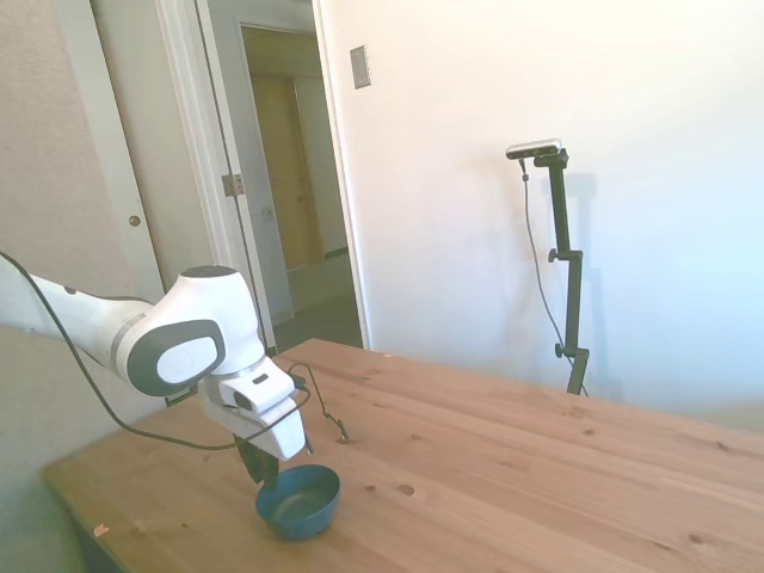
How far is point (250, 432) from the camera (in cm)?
65.4
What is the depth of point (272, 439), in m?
0.617
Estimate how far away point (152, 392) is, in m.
0.526
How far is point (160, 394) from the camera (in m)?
0.532
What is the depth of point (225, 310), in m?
0.579
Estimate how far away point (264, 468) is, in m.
0.683
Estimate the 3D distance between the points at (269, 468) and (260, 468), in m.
0.012
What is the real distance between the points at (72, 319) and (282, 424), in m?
0.278
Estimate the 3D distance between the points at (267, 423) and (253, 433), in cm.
6.9
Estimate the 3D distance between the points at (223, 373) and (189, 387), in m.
0.060
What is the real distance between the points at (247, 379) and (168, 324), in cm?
13.0
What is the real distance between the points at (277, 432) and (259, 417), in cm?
3.0
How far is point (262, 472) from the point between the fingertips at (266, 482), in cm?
4.1
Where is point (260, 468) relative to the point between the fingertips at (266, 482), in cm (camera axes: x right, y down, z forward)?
-0.1, -3.4, -3.1
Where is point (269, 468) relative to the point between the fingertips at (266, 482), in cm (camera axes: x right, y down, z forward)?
1.1, -3.4, -3.1
